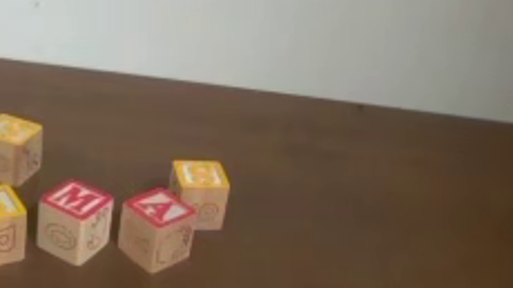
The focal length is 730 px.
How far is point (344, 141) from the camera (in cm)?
57.9
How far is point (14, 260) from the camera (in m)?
0.391
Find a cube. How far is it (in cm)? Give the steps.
Location: (76, 206)
Edge pixels: (69, 261), (79, 181)
Size in the image = √((79 − 69)² + (261 − 181)²) = 81 px
Real size ≈ 4.4 cm
Distance from the camera = focal length × real size ÷ size in the image = 730 × 4.4 ÷ 81 = 39.7 cm
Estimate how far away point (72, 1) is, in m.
0.600
